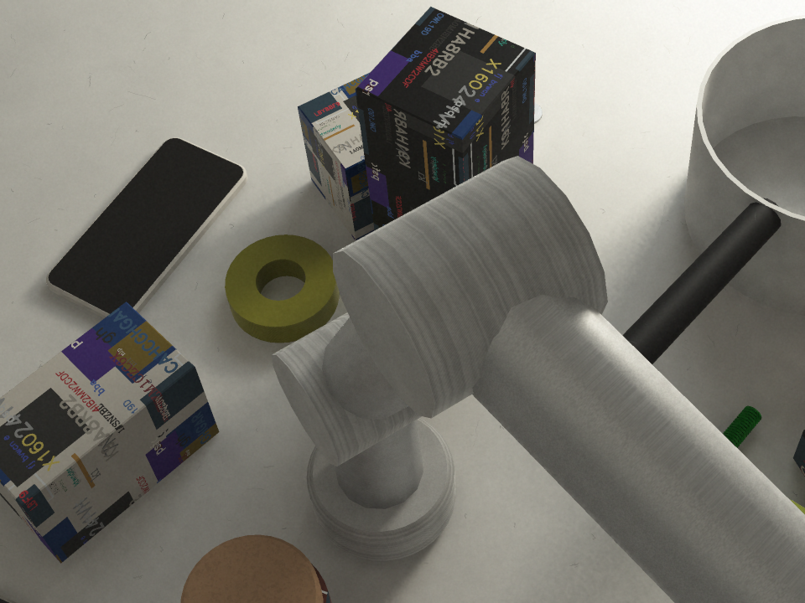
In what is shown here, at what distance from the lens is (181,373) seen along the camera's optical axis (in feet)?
2.492

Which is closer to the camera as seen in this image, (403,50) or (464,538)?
(403,50)

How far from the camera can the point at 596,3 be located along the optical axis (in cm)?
100.8

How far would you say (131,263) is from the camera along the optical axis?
0.892m

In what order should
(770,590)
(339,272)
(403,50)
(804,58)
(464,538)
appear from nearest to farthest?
(770,590)
(339,272)
(403,50)
(464,538)
(804,58)

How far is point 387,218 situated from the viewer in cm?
79.0

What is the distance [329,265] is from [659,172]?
0.767 ft

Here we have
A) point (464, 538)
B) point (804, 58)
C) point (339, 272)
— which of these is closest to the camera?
point (339, 272)

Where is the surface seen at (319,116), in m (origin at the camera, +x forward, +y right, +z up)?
(0.862, -0.053, 0.117)

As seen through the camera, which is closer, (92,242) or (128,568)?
(128,568)

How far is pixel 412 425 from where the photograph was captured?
70.3 centimetres

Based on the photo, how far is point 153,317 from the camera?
87.7cm

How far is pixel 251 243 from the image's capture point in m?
0.905

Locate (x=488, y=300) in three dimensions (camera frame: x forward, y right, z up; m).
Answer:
(0.430, 0.027, 0.000)

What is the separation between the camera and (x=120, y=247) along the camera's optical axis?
90.0 centimetres

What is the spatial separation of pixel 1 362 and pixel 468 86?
0.364 meters

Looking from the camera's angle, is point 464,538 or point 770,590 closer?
point 770,590

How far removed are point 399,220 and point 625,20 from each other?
60.1cm

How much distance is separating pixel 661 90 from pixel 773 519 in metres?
0.585

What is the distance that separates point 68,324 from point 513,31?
38.5 cm

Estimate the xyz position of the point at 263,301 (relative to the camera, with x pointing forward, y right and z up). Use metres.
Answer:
(0.855, -0.087, 0.000)

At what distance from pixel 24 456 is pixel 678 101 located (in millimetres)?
503

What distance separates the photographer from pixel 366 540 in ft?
2.452
